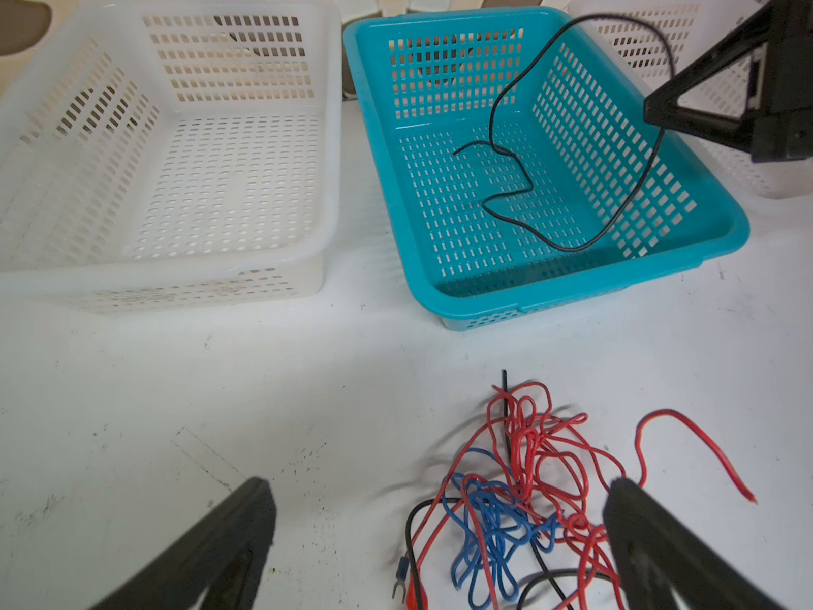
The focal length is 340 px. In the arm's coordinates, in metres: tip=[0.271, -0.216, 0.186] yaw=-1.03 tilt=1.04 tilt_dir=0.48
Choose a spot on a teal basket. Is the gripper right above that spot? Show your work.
Teal basket: pixel (433, 66)
Going straight down, the gripper lands at: (417, 520)
Gap right in the picture: about 0.002 m
Gap up in the picture: about 0.431 m
Picture right, in the arm's axes = (cos(yaw), sin(yaw)) = (cos(-1.03), sin(-1.03)) = (0.515, -0.857)
Picture up, in the arm's axes = (-sin(yaw), cos(yaw)) = (0.857, 0.515)
Move = gap right * picture right + gap up * picture up = 0.002 * (0.515, -0.857) + 0.431 * (0.857, 0.515) = (0.370, 0.220) m
Goal = tip + move = (0.271, -0.216) + (0.370, 0.220) = (0.641, 0.004) m
Distance to move = sqrt(0.370^2 + 0.220^2) = 0.430 m
Lined up (within 0.02 m)? 0.430 >= 0.02, so no
